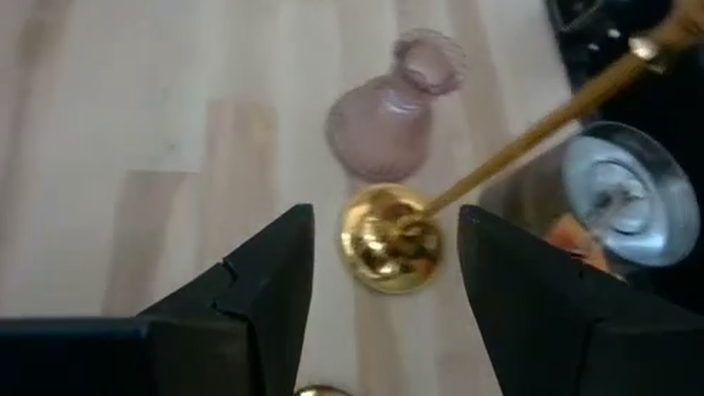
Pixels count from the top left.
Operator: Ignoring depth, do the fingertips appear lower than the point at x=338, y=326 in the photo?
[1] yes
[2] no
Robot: 2
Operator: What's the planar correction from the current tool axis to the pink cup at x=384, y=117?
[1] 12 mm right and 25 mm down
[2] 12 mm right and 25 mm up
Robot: 1
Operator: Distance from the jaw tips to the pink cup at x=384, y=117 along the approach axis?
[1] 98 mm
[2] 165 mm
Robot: 2
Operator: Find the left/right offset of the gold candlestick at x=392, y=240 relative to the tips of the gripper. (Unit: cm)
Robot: 1.9 cm right.
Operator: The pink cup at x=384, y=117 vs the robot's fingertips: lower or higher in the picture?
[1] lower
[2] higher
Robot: 2
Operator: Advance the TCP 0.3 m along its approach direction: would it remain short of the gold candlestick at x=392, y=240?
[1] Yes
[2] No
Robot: 2
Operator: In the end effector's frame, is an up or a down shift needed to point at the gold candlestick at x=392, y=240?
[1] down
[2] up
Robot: 1
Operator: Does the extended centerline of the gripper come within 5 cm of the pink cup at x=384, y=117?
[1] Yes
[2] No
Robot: 1
